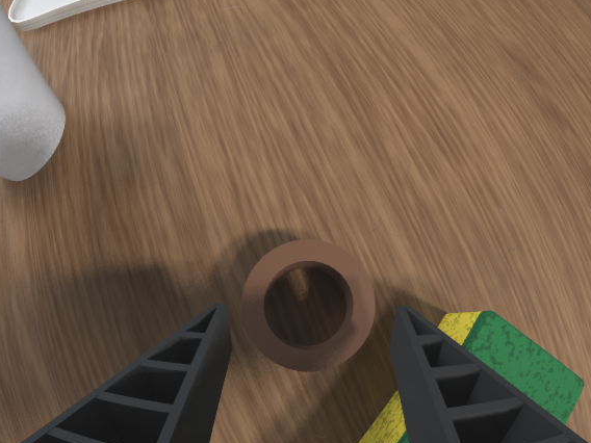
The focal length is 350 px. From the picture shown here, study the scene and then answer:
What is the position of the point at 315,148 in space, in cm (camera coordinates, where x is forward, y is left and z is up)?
(15.7, -0.9, 3.4)

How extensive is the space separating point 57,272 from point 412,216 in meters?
0.17

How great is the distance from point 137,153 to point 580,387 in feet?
0.73

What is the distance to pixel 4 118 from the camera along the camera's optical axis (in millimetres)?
114

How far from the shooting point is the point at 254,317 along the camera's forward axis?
0.12 m

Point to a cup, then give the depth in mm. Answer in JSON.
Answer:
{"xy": [9, 97], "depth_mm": 112}

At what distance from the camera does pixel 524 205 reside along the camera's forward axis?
0.15 metres

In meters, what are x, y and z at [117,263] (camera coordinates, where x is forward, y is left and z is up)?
(0.144, 0.082, -0.019)

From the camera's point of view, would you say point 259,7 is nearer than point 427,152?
No

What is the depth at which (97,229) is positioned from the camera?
0.15 meters

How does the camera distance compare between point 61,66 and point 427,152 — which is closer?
point 427,152

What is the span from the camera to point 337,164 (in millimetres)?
155

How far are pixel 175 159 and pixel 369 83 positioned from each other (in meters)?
0.10

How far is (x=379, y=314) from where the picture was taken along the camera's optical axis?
13.6 cm

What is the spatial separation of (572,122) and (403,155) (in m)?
0.13

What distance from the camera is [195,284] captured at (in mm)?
141

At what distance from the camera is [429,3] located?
0.19m
